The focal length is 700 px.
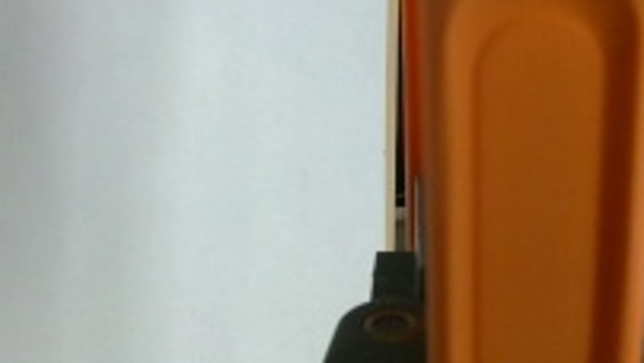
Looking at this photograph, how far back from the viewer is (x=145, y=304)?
23.1 centimetres

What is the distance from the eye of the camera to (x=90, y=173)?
21.0cm

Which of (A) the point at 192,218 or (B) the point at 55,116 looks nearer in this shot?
(B) the point at 55,116

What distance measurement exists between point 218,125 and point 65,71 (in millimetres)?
80

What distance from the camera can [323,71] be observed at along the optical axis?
1.222 feet

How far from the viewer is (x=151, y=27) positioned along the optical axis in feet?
0.775

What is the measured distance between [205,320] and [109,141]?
81 mm

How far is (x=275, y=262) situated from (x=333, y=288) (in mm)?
71

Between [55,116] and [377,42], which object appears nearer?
[55,116]

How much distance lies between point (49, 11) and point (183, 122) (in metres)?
0.066

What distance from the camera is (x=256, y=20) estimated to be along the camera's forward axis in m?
0.305

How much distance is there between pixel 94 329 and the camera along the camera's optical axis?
21.0 centimetres

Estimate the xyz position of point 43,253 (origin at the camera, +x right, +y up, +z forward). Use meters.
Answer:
(-0.071, -0.019, 0.193)

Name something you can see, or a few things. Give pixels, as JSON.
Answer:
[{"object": "orange phone case", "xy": [540, 141]}]

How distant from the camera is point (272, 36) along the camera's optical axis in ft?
1.041

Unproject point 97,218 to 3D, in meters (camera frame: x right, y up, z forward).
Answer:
(-0.064, -0.011, 0.212)

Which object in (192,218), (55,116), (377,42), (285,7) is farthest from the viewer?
(377,42)

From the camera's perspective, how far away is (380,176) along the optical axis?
0.463 meters
